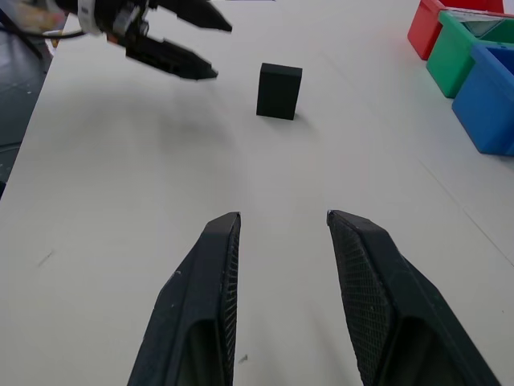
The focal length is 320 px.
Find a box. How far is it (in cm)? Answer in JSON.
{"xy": [278, 91], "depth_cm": 33.8}
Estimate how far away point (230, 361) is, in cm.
6.8
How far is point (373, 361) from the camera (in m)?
0.067
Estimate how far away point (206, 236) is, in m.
0.077
